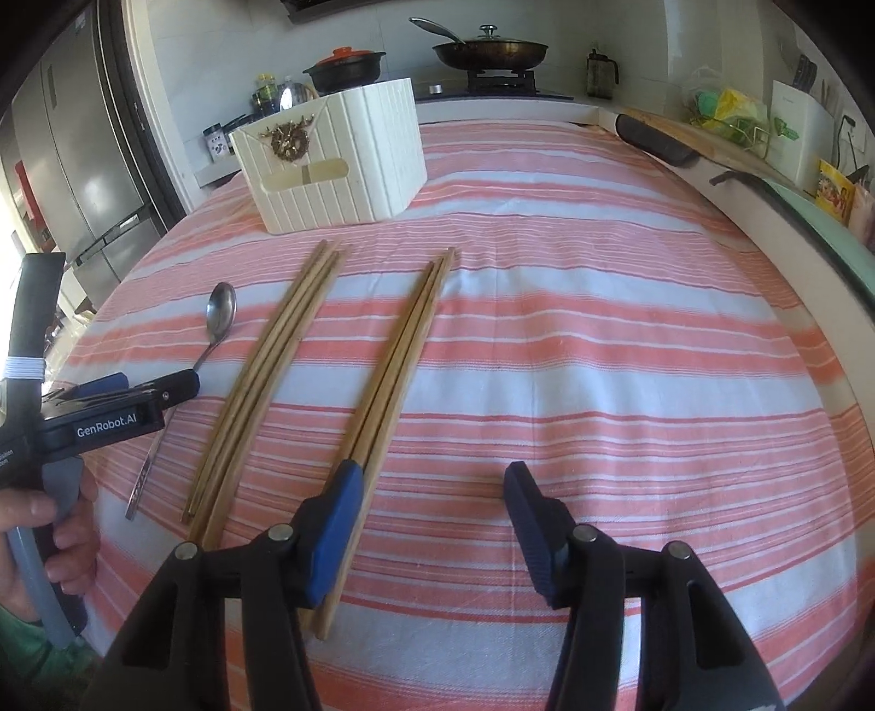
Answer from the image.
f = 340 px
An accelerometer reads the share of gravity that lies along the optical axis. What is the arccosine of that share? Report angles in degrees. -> 41 deg
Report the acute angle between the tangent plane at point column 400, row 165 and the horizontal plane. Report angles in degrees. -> 90 deg
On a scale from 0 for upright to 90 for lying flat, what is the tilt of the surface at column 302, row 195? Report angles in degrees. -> 3 deg
